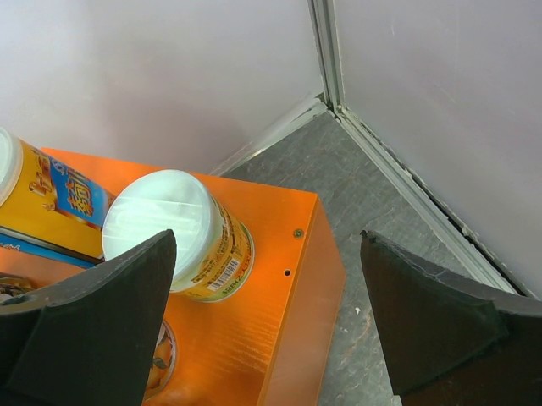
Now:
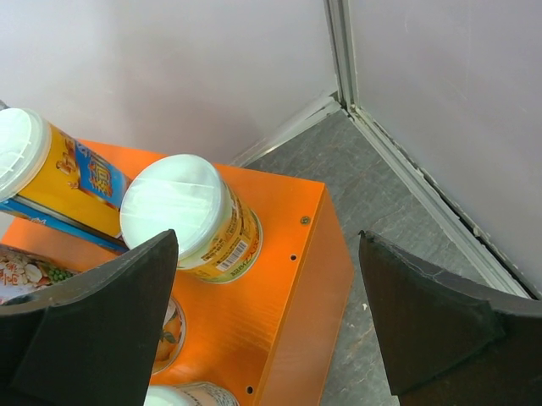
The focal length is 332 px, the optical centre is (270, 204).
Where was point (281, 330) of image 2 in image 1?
[277, 349]
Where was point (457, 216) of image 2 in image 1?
[446, 216]
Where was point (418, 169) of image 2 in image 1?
[406, 170]
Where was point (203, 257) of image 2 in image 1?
[193, 279]
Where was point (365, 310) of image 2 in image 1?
[358, 314]
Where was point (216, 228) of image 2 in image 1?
[206, 249]
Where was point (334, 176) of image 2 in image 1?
[322, 179]
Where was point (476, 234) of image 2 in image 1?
[465, 234]
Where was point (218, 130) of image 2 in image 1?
[203, 135]
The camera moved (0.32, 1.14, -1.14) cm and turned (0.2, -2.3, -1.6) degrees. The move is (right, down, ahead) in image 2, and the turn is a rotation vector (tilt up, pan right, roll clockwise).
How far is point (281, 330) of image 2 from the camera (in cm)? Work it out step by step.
In image 1: (277, 349)
Lens distortion: small
Without the rotation = (277, 349) rotated by (-0.2, 2.3, 1.6) degrees = (286, 351)
Disparity in y = 351 − 330 = 21 px
Pixels from centre = 351 − 204 = 147 px
Depth = (focal length × move down − pixels from centre × move ahead) ÷ disparity = (332 × 1.14 − 147 × (-1.14)) ÷ 21 = (378.48 − (-167.58)) ÷ 21 = 546.06 ÷ 21 = 26.0 cm
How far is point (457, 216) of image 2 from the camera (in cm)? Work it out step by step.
In image 1: (446, 216)
Lens distortion: small
Without the rotation = (446, 216) rotated by (-0.2, 2.3, 1.6) degrees = (463, 223)
Disparity in y = 223 − 216 = 7 px, too small to triangulate
Depth ≈ 60.8 cm
